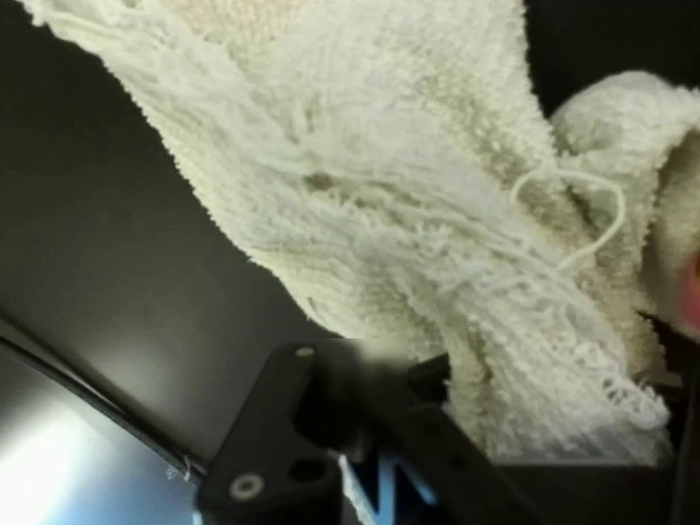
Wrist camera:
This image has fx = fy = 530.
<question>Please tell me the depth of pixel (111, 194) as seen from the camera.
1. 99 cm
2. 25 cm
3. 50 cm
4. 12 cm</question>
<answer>2</answer>
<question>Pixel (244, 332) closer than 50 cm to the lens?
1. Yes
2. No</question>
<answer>1</answer>
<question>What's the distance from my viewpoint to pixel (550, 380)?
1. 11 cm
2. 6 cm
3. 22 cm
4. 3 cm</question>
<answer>1</answer>
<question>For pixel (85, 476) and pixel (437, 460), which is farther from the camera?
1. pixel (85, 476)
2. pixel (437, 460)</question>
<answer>1</answer>
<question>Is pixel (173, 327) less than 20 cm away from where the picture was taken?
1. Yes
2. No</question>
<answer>2</answer>
